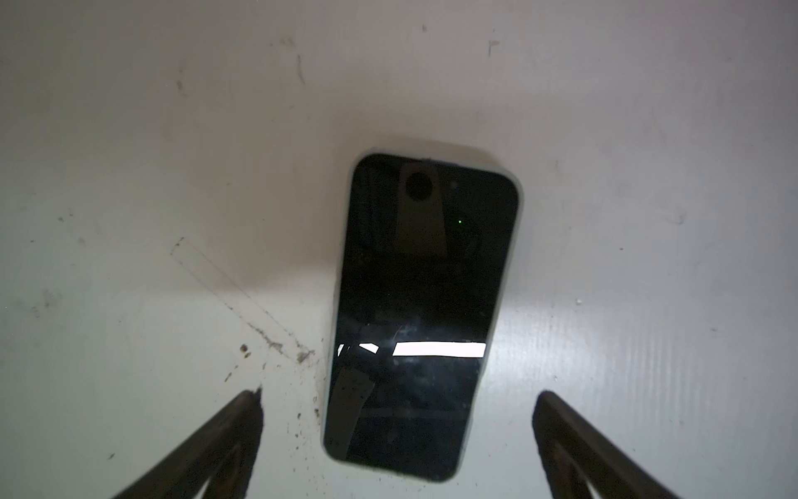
<question>The phone at pixel (x=430, y=222): offset from the fingertips, in the hand frame? In cm, please. Answer in JSON. Use signs: + is right and up and forward.</question>
<answer>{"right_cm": 1.4, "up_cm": 4.2, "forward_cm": 5.2}</answer>
